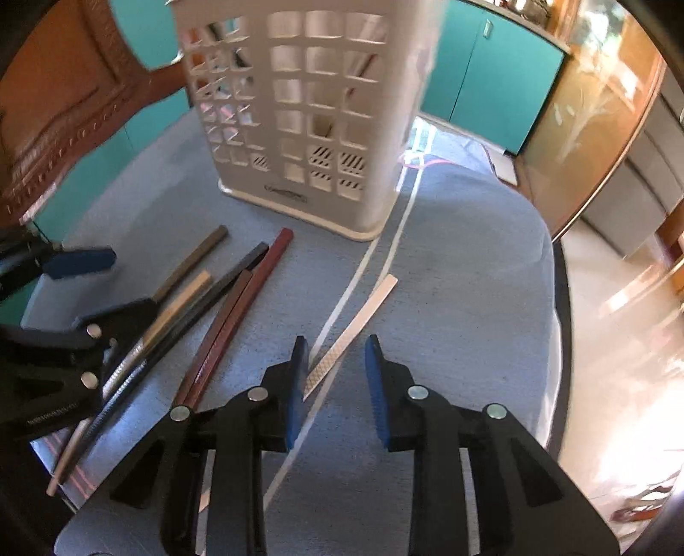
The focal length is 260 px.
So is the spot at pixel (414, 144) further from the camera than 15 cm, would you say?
yes

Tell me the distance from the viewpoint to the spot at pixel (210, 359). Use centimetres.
It's about 12 cm away.

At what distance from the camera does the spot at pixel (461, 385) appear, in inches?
The depth is 5 in.

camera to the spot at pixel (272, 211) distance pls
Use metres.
0.17 m from the camera.

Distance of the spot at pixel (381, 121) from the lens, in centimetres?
It's about 10 cm away.

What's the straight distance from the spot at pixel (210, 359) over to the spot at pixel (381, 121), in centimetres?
Close to 14 cm.

